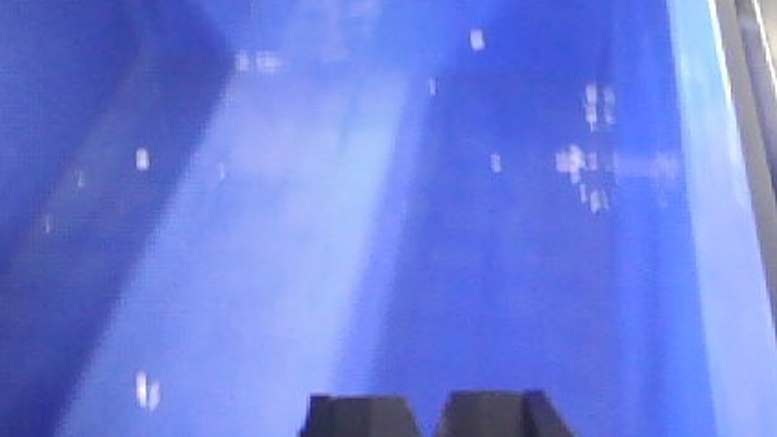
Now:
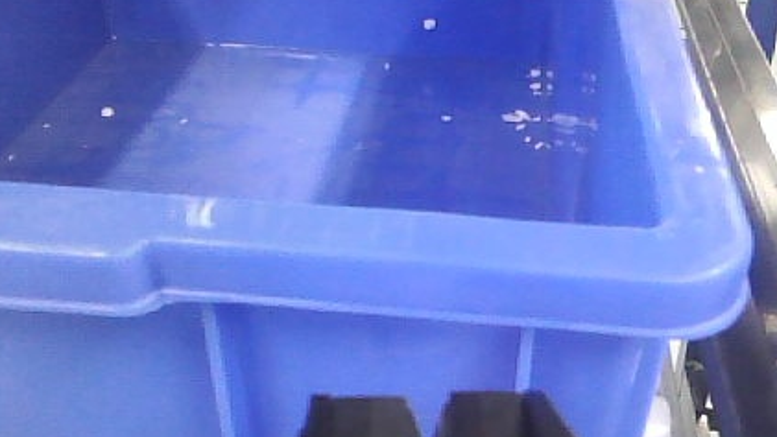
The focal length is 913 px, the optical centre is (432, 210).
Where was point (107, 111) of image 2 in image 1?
[142, 158]
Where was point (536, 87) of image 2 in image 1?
[593, 119]
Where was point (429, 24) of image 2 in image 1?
[477, 41]
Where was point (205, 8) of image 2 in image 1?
[238, 23]
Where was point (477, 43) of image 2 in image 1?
[529, 59]
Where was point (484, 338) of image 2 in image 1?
out of view
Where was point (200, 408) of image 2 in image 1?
out of view
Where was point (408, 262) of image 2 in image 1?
out of view
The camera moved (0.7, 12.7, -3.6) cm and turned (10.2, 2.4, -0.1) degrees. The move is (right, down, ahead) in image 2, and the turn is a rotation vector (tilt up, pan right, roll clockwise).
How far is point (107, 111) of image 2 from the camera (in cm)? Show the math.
Match in image 1: (142, 158)
Lens distortion: small
With the camera's turn undone = (142, 158) rotated by (-10.2, -2.4, 0.1) degrees = (97, 321)
Disparity in y = 321 − 111 = 210 px
Pixels from centre = 321 − 210 = 111 px
Depth = (focal length × move down − pixels from centre × move ahead) / disparity = (913 × 12.7 − 111 × (-3.6)) / 210 = (11595.1 − (-399.6)) / 210 = 11994.7 / 210 = 57.1 cm
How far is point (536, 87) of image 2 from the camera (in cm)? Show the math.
Match in image 1: (593, 119)
Lens distortion: small
With the camera's turn undone = (593, 119) rotated by (-10.2, -2.4, 0.1) degrees = (553, 282)
Disparity in y = 282 − 87 = 195 px
Pixels from centre = 282 − 210 = 72 px
Depth = (focal length × move down − pixels from centre × move ahead) / disparity = (913 × 12.7 − 72 × (-3.6)) / 195 = (11595.1 − (-259.2)) / 195 = 11854.3 / 195 = 60.8 cm
